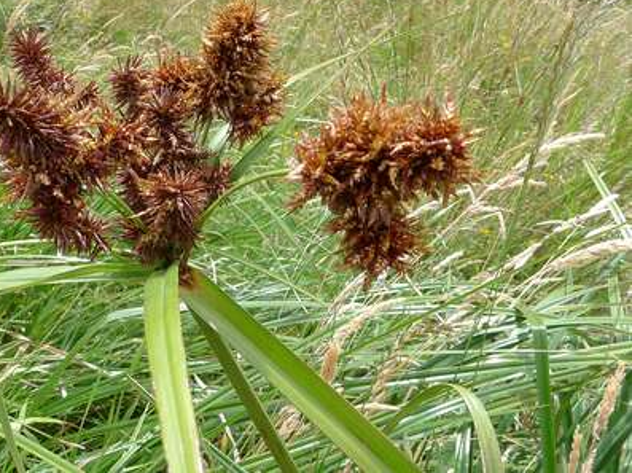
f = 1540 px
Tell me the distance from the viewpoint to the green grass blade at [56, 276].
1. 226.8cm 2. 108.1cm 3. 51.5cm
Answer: 3
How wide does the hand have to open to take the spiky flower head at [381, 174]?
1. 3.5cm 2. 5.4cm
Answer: 2
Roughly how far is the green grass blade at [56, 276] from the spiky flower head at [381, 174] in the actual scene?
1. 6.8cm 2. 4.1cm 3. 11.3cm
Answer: 3
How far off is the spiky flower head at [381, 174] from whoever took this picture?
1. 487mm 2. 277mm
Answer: 1
